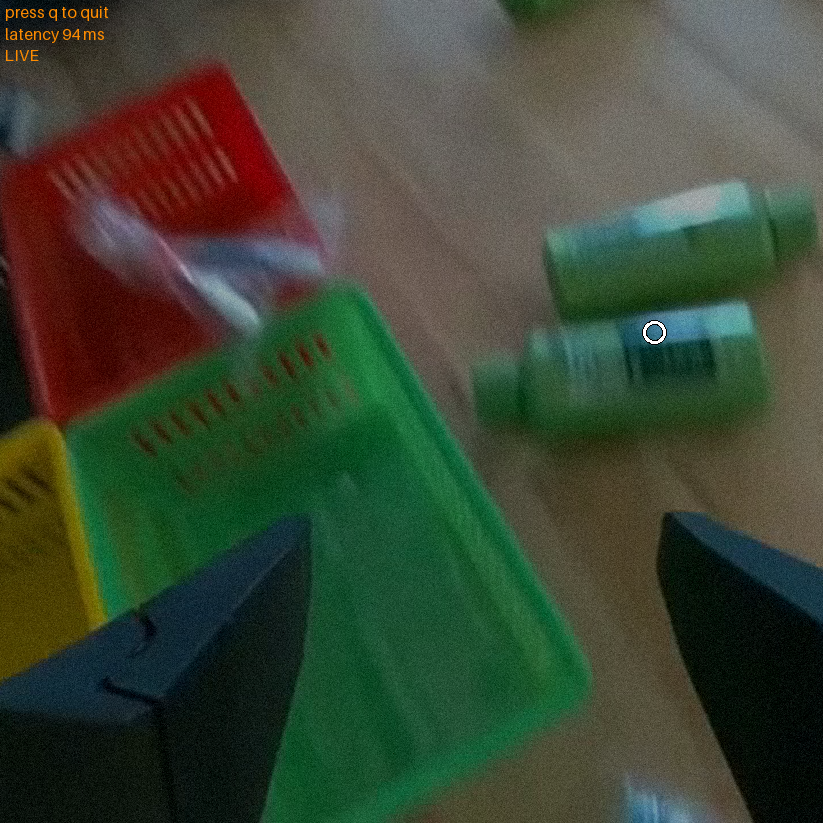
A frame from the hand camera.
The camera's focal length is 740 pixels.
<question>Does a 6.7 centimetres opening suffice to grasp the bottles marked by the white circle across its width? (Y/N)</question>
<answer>Y</answer>
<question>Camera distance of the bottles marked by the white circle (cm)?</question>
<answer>25.2</answer>
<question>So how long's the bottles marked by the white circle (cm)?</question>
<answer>9.6</answer>
